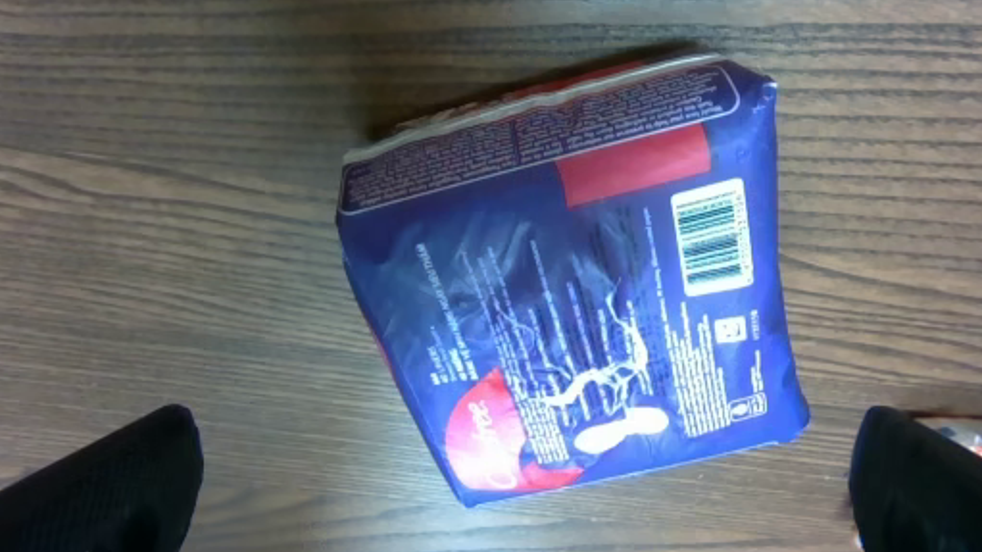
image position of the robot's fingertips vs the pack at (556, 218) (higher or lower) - Lower.
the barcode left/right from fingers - 51 mm right.
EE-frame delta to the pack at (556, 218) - 12 mm right, 2 mm up, 73 mm forward.
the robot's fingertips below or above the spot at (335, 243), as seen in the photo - Below.
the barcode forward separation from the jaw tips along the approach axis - 74 mm.
